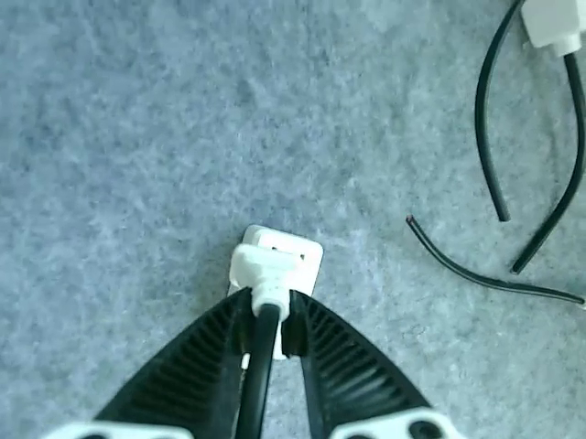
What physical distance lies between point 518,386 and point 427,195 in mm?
134

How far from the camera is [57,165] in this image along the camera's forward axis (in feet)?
0.471

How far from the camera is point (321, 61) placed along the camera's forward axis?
6.83 inches

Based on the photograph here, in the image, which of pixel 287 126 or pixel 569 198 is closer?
pixel 287 126

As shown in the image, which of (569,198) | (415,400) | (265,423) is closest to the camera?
(415,400)

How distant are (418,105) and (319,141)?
54mm

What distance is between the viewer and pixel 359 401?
3.28 inches

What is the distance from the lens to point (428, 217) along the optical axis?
20.3 centimetres

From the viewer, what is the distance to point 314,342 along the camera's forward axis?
0.331 feet

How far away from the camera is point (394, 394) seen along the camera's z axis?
8.5 cm

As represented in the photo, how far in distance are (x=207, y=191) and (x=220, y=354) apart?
8.2 centimetres

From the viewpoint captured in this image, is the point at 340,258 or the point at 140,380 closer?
the point at 140,380

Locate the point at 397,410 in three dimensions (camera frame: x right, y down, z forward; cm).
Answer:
(1.8, 3.7, 8.1)

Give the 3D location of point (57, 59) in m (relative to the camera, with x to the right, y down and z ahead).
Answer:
(-0.083, -0.054, 0.140)

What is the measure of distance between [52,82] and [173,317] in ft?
0.310

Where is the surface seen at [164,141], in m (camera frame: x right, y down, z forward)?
(-0.052, -0.030, 0.155)

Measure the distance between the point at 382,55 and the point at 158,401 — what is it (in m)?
0.162

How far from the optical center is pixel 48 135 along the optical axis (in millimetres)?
141

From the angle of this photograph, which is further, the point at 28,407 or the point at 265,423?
the point at 265,423

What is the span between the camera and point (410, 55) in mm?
189

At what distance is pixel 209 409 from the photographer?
81 mm

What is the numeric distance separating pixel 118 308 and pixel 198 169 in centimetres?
6.0

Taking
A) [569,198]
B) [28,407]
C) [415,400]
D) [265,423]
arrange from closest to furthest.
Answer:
[415,400] → [28,407] → [265,423] → [569,198]
